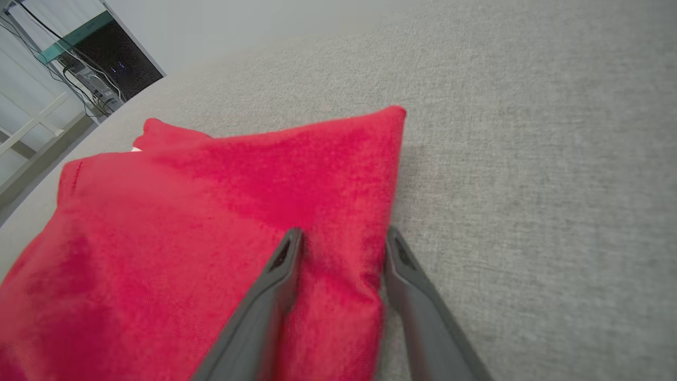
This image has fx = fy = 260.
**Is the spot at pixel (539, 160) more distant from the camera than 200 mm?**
no

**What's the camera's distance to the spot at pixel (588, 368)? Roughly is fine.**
approximately 6 cm

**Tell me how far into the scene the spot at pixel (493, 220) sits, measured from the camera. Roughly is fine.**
approximately 9 cm

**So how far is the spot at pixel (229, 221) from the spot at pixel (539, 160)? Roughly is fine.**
approximately 13 cm

